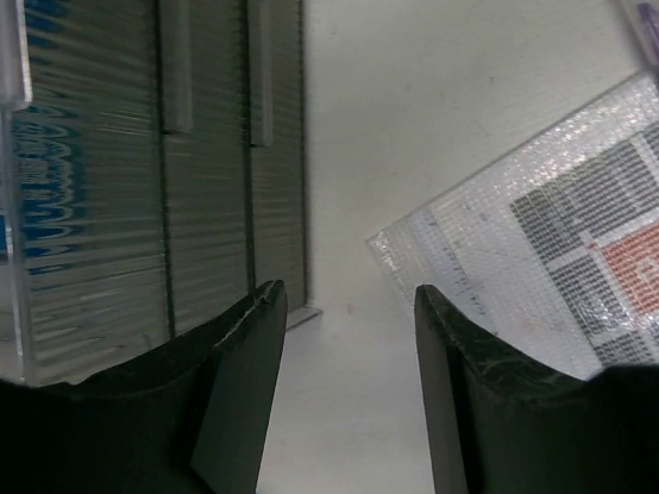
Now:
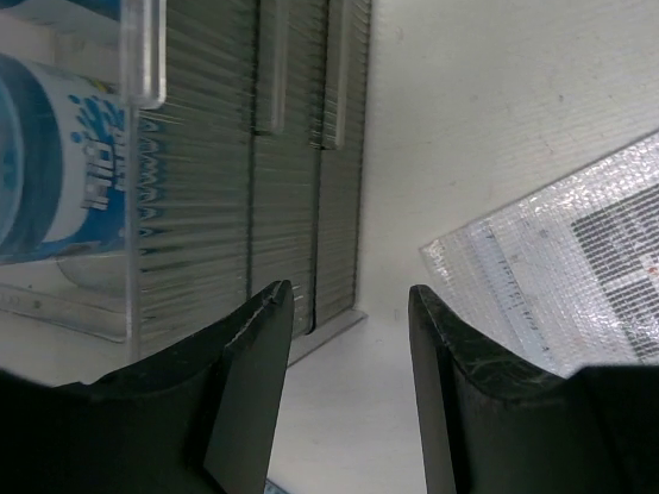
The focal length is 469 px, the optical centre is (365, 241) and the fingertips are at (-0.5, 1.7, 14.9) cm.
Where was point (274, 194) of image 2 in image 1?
[193, 194]
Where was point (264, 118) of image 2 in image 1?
[171, 116]
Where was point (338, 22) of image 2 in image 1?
[257, 19]
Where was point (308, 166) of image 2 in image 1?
[237, 164]
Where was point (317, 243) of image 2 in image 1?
[253, 242]
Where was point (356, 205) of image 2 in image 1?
[300, 202]
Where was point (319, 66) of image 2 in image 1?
[241, 64]
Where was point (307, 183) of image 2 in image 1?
[237, 182]
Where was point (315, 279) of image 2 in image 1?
[254, 278]
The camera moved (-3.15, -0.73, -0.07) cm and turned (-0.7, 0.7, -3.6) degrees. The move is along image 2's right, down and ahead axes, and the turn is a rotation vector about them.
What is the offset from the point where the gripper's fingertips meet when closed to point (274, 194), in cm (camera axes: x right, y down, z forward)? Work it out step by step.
In image 1: (193, 194)
Lens distortion: small
Without the rotation = (193, 194) rotated by (0.7, -0.7, 3.6) degrees = (190, 177)
Parallax in x = 190 - 274 = -84 px
Pixels from centre = 190 - 365 = -175 px
Depth = (focal length · move right - pixels from centre · move ahead) / parallax = (469 · (-3.15) - (-175) · (-0.07)) / (-84) = (-1477.35 - 12.25) / (-84) = -1489.6 / (-84) = 17.7 cm
Right of the camera = (x - centre x) · depth / focal length = (274 - 365) · 17.7 / 469 = -3.4 cm
Down from the camera = (y - centre y) · depth / focal length = (194 - 241) · 17.7 / 469 = -1.8 cm
Offset = (right, down, depth) - fingertips = (-3.4, -1.8, 17.7) - (-0.5, 1.7, 14.9) = (-2.9, -3.5, 2.8) cm
Would the fingertips close on that exact spot? no
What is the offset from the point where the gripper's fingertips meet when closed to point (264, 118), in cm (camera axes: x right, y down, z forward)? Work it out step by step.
In image 1: (171, 116)
Lens distortion: small
Without the rotation = (171, 116) rotated by (0.7, -0.7, 3.6) degrees = (172, 97)
Parallax in x = 172 - 264 = -92 px
Pixels from centre = 172 - 365 = -193 px
Depth = (focal length · move right - pixels from centre · move ahead) / parallax = (469 · (-3.15) - (-193) · (-0.07)) / (-92) = (-1477.35 - 13.51) / (-92) = -1490.86 / (-92) = 16.2 cm
Right of the camera = (x - centre x) · depth / focal length = (264 - 365) · 16.2 / 469 = -3.5 cm
Down from the camera = (y - centre y) · depth / focal length = (118 - 241) · 16.2 / 469 = -4.2 cm
Offset = (right, down, depth) - fingertips = (-3.5, -4.2, 16.2) - (-0.5, 1.7, 14.9) = (-3.0, -5.9, 1.3) cm
Would the fingertips close on that exact spot? no
